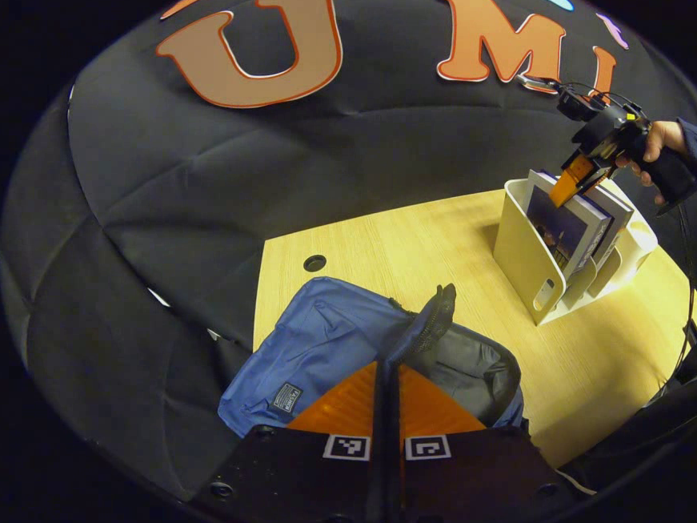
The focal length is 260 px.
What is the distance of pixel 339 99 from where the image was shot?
40.4 cm

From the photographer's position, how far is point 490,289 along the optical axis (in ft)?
1.53

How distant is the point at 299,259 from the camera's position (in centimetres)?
65.2

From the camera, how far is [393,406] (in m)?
0.10

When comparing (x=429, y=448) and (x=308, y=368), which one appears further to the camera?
(x=308, y=368)

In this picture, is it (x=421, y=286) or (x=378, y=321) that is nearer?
(x=378, y=321)

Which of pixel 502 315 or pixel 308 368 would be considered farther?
pixel 502 315

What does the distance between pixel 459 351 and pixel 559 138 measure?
2.302 ft

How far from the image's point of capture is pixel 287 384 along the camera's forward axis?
311mm

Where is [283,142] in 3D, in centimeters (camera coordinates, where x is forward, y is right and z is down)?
(47.5, -14.3, -28.0)

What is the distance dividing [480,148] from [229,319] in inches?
38.62

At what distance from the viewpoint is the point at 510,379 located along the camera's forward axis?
0.966 feet

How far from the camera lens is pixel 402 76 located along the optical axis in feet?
1.19

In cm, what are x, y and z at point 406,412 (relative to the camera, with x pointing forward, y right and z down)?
(9.0, 2.2, 7.4)

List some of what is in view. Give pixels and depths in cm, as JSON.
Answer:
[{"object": "blue schoolbag", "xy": [324, 345], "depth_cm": 35.0}]

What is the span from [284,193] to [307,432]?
1.966 feet

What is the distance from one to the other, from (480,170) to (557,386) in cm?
64.3

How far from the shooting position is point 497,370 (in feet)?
1.02
